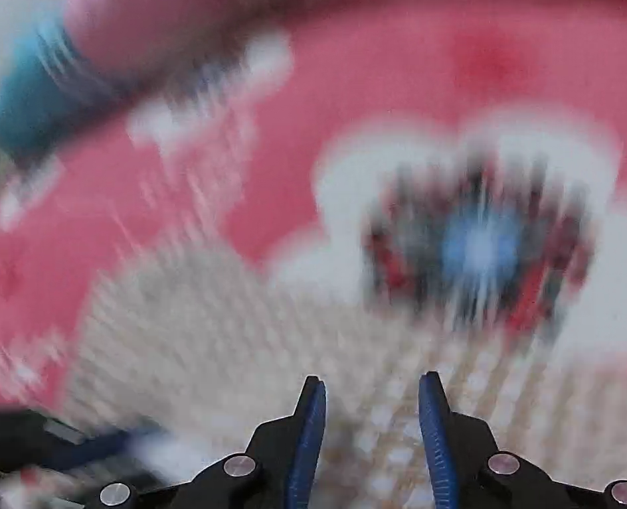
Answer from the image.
Which is nearer to the camera, would you say: the point at (608,265) or the point at (84,175)? Answer: The point at (608,265).
Which is nearer to the camera, would you say: the point at (436,69) or the point at (452,495)? Answer: The point at (452,495).
Which is nearer to the camera, would you say: the point at (545,53) or the point at (131,146)? Answer: The point at (545,53).
